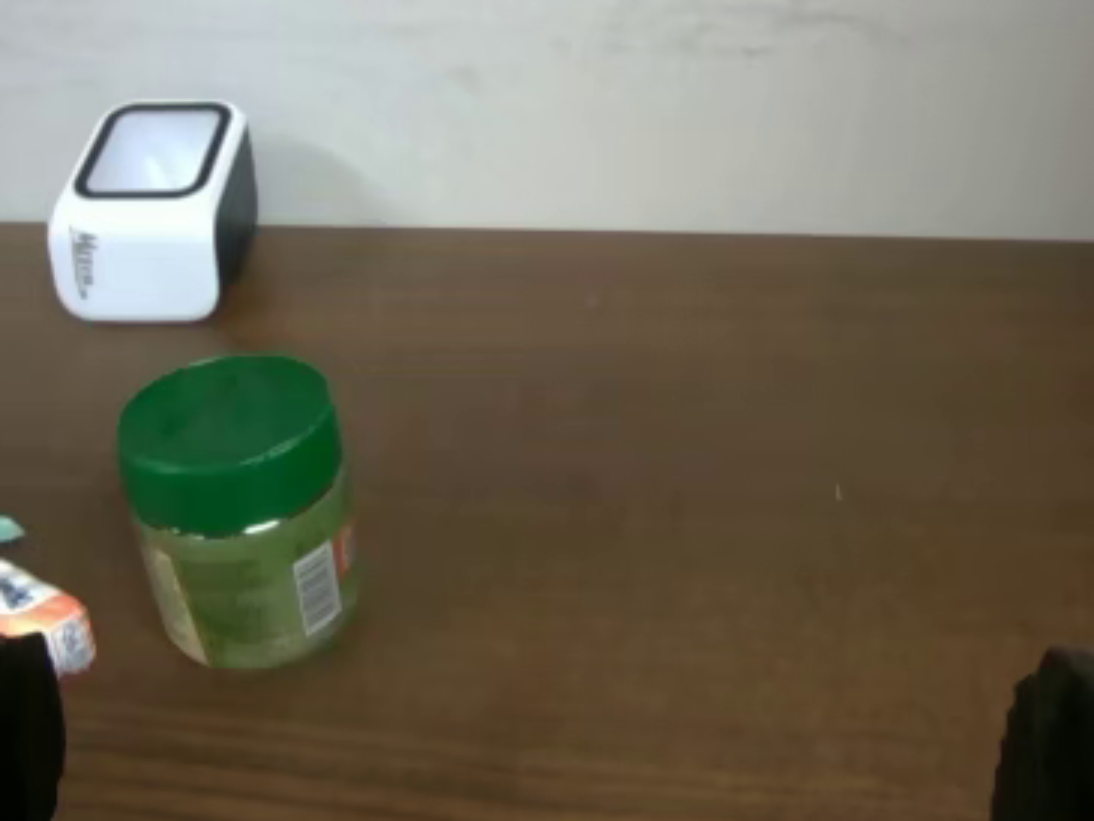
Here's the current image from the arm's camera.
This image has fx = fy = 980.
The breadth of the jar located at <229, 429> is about 6.2 cm.
